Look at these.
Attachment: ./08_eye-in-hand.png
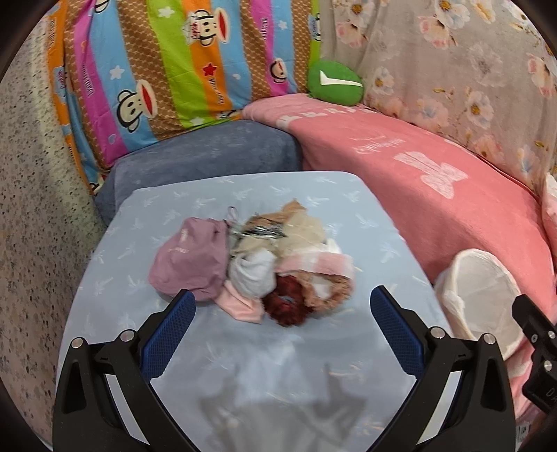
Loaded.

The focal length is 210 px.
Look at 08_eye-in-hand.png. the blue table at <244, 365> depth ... 22.1 centimeters
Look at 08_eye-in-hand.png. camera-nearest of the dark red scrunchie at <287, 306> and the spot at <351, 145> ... the dark red scrunchie at <287, 306>
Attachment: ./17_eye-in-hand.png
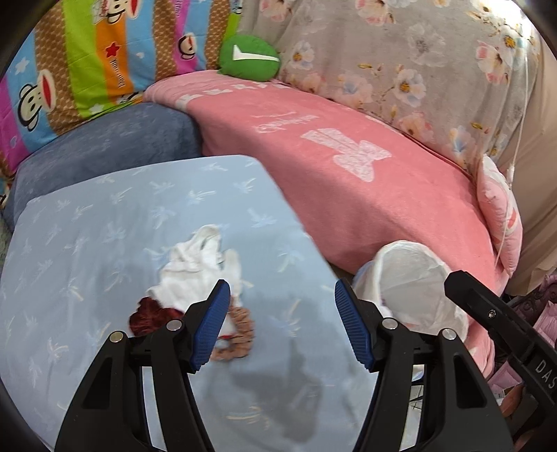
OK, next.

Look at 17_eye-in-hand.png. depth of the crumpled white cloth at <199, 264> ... 23.7 centimeters
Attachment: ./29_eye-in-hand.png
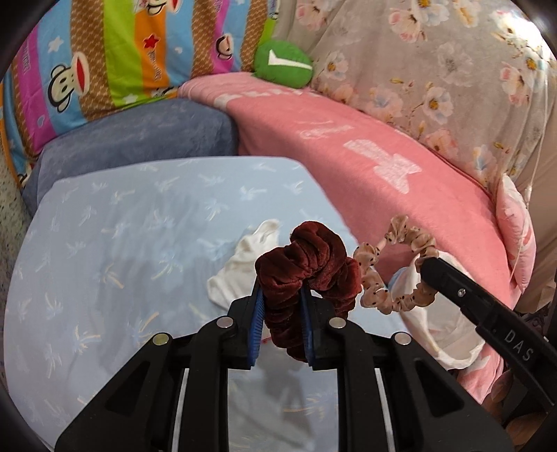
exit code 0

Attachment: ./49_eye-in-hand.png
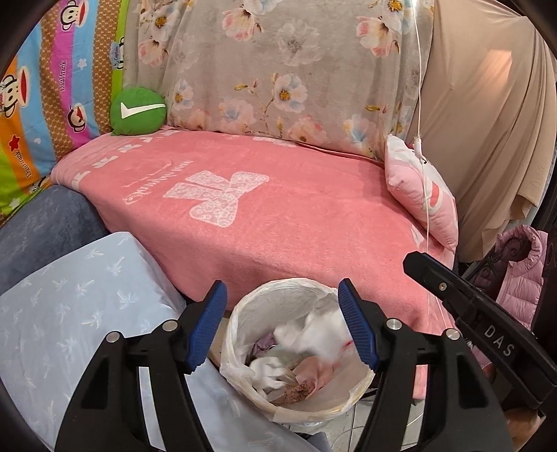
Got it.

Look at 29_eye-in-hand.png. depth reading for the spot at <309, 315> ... 8.4 centimeters
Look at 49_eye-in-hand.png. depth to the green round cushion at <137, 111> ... 82.8 centimeters
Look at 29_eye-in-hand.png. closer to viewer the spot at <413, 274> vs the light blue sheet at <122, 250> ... the light blue sheet at <122, 250>
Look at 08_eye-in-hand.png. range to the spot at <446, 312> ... 25.6 centimeters
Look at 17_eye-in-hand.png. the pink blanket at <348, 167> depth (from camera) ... 45.4 centimeters
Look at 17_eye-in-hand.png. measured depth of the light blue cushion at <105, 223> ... 27.1 centimeters
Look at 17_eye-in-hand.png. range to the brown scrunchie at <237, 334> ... 21.0 centimeters
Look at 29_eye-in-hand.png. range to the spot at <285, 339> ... 10.8 centimeters
